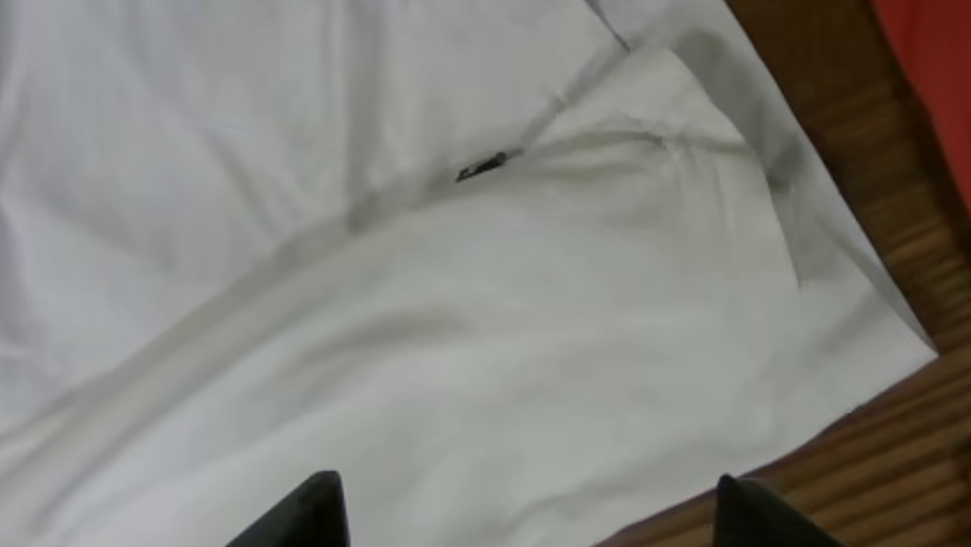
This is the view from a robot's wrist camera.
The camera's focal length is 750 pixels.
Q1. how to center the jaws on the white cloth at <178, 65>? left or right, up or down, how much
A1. Left: 136 mm / up: 15 mm.

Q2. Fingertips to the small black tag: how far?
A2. 160 mm.

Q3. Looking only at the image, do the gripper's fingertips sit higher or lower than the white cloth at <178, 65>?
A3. Lower.

